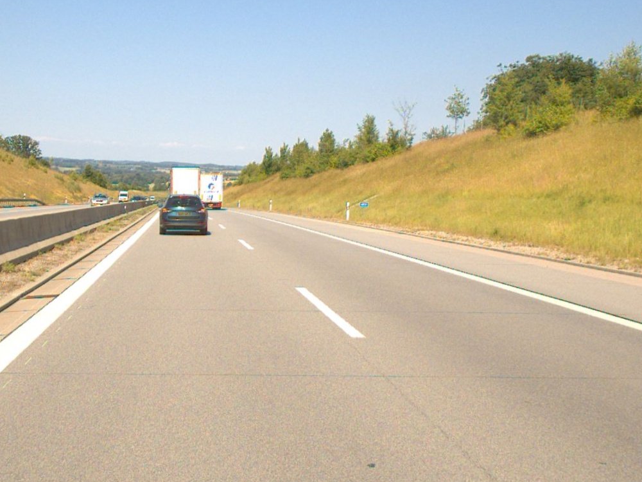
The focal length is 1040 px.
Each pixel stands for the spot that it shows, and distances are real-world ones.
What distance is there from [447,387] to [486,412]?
86 centimetres

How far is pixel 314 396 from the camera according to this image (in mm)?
7895

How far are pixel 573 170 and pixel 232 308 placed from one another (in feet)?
95.7

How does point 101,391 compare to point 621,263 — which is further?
point 621,263

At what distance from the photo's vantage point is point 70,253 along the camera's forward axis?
24.6 m

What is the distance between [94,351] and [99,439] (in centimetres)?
353

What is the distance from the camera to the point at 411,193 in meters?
62.9

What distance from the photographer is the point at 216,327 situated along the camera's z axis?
1189cm

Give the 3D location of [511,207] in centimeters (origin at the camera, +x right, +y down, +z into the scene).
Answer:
(757, -130, 4236)

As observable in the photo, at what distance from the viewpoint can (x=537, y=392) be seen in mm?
8297

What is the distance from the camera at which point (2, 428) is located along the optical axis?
6.65 meters

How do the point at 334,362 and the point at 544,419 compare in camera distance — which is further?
the point at 334,362

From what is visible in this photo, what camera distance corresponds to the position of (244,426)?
6947 mm

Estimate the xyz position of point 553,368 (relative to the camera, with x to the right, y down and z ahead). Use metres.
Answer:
(2.06, 1.08, 9.62)

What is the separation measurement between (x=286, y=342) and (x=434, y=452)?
451 cm

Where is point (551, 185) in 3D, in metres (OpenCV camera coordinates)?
(9.06, -2.11, 42.18)

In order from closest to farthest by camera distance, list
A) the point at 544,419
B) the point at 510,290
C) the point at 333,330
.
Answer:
1. the point at 544,419
2. the point at 333,330
3. the point at 510,290

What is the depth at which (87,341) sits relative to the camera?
10.6 meters

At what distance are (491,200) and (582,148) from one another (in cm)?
435

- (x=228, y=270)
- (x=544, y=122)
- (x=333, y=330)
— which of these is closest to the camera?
(x=333, y=330)

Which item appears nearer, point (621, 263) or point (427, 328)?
point (427, 328)

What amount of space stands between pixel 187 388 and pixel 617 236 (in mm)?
22451

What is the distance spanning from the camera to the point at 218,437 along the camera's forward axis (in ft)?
21.5
